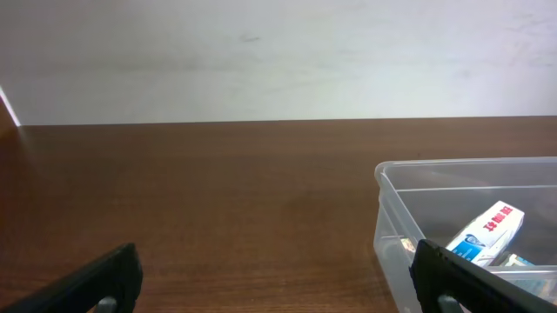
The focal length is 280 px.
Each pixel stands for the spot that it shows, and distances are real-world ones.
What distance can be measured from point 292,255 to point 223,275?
76 mm

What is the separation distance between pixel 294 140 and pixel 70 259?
1.241ft

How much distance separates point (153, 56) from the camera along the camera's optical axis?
0.544 metres

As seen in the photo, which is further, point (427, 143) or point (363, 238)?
point (427, 143)

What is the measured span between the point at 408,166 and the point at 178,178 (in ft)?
1.062

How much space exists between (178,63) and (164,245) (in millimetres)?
373

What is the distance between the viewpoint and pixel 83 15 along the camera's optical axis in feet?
1.661

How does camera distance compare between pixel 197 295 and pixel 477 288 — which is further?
pixel 197 295

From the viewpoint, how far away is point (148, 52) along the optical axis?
0.540 m

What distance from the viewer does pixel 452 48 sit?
1.822 feet

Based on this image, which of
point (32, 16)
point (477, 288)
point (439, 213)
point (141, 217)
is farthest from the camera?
point (32, 16)

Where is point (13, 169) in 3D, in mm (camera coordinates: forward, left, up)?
(460, 437, -21)

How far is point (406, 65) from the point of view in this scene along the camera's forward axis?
22.42 inches

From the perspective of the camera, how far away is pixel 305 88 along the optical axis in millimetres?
585

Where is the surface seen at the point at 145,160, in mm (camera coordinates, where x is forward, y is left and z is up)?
(482, 228, -6)

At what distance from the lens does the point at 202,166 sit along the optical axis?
46.4 centimetres

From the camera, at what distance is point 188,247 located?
0.319 m
